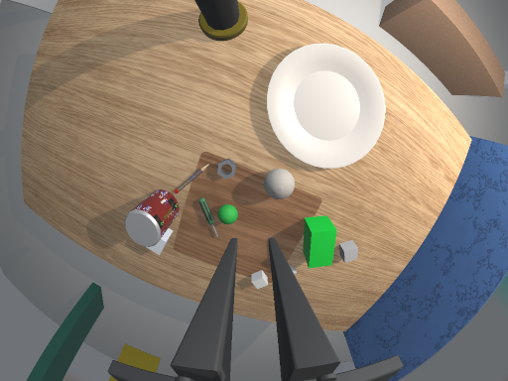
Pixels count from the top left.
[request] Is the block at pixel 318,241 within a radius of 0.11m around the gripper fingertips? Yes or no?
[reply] no
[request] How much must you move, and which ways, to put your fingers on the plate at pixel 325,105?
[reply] 0.138m right, 0.110m up, 0.266m forward
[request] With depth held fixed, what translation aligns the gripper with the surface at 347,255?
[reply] 0.219m right, 0.206m down
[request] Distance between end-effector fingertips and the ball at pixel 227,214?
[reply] 0.258m
